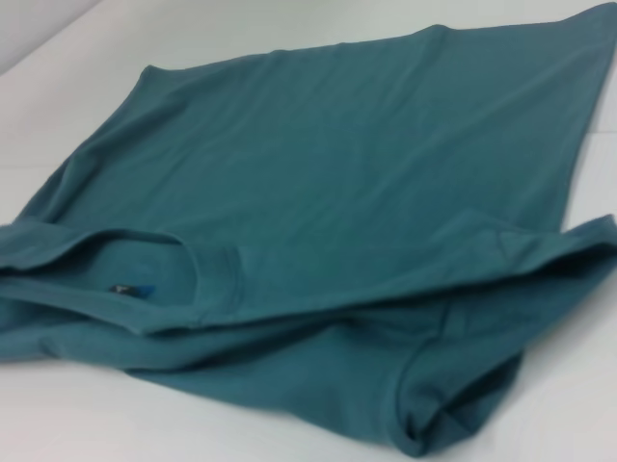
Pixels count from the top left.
More than 200 mm between the camera and the point at (428, 231)? Answer yes or no.
Yes.

Guess how far the point at (488, 35) is from the lens.
Around 533 mm.

Compare the depth of the point at (450, 411) and the point at (114, 381). Which is farther?
The point at (114, 381).

What's the range from the camera to the point at (259, 366)?
Around 321 mm.

in the picture how much farther away the point at (73, 329) is than the point at (144, 392)
Around 52 mm.

